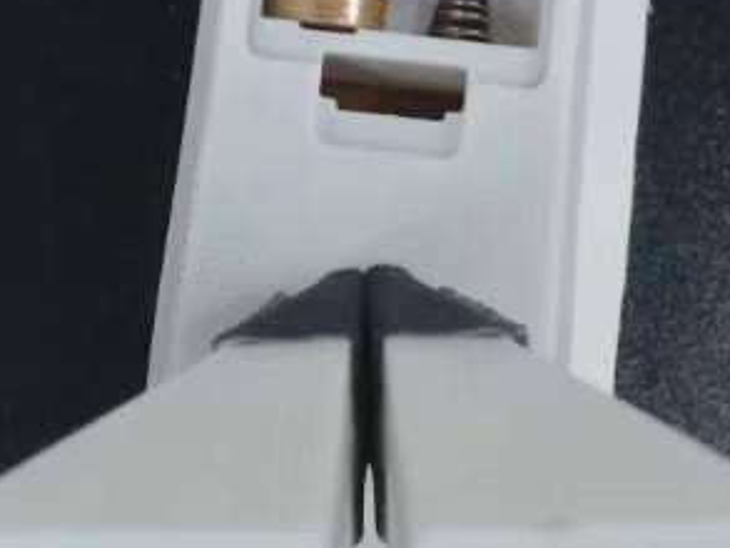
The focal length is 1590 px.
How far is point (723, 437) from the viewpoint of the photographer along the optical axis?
190mm

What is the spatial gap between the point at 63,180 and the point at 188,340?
3.8 cm

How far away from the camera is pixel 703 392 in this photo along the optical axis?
0.625ft

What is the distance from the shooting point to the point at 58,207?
190 millimetres

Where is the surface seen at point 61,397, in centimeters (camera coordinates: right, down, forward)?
(-3.6, 1.5, 18.9)

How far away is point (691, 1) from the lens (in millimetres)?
193

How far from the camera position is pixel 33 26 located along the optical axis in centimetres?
19.1

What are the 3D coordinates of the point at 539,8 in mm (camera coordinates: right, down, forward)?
(19, -29, 172)

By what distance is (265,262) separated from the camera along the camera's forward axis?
0.162 m

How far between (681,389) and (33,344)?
0.253 ft

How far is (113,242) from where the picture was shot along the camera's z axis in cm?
19.0

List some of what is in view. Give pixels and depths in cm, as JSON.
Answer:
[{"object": "spring", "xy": [462, 18], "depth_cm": 17.1}]

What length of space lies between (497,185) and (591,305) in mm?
25

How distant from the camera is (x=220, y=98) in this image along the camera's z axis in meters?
0.164
